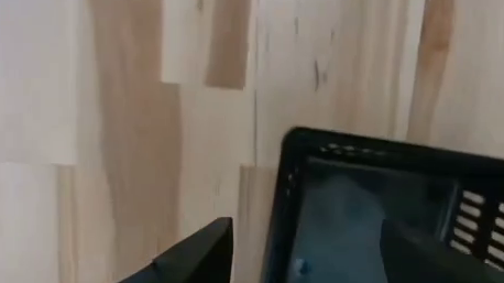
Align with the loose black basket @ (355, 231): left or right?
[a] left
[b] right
b
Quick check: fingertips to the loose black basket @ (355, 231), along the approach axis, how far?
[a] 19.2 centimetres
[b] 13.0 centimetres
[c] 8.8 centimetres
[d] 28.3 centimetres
c
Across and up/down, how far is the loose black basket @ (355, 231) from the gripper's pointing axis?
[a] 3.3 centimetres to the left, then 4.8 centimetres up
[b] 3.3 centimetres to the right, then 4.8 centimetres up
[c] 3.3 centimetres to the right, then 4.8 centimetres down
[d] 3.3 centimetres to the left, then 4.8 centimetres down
c
